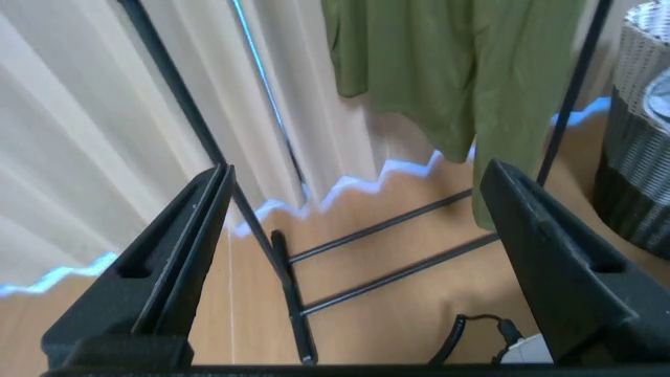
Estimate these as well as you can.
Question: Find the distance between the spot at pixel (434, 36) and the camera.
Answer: roughly 489 millimeters

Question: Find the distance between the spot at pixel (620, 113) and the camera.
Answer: roughly 747 millimeters

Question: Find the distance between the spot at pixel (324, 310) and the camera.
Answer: roughly 869 millimeters

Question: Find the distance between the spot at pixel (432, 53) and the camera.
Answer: roughly 509 millimeters

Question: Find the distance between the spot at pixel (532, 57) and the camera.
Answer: roughly 388 millimeters

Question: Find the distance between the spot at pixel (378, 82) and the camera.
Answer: roughly 635 millimeters

